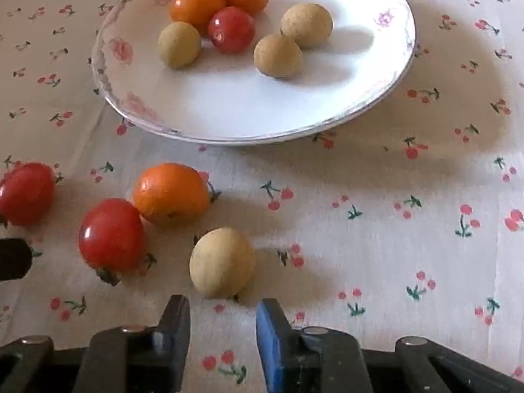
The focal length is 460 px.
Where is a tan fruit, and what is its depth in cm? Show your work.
Location: (221, 262)
Edges: (222, 227), (222, 298)
Size in pixels = 298 − 227 = 71 px
Physical size ≈ 3.0 cm
Depth = focal length × physical size / size in pixels = 460 × 3.0 / 71 = 19.4 cm
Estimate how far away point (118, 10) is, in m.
0.271
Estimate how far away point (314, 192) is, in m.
0.219
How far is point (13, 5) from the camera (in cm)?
36.0
